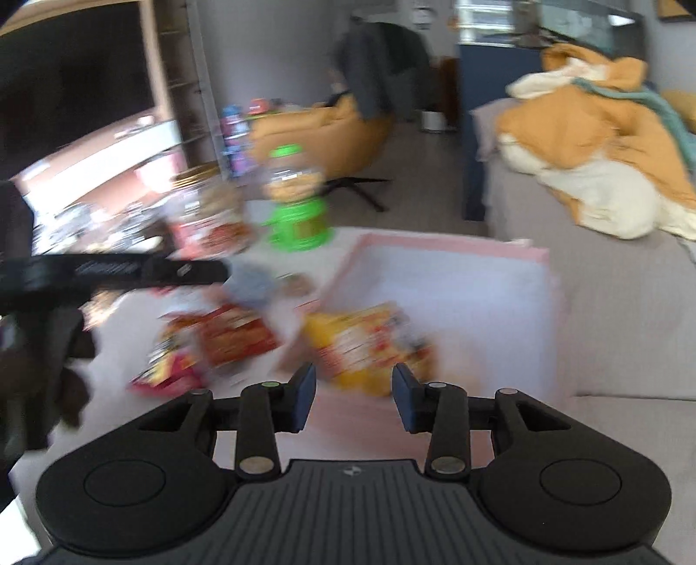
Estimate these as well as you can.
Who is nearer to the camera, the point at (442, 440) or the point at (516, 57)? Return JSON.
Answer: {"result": "point at (442, 440)"}
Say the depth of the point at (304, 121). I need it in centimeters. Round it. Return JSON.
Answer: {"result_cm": 143}
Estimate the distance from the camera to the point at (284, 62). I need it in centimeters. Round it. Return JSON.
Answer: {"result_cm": 308}
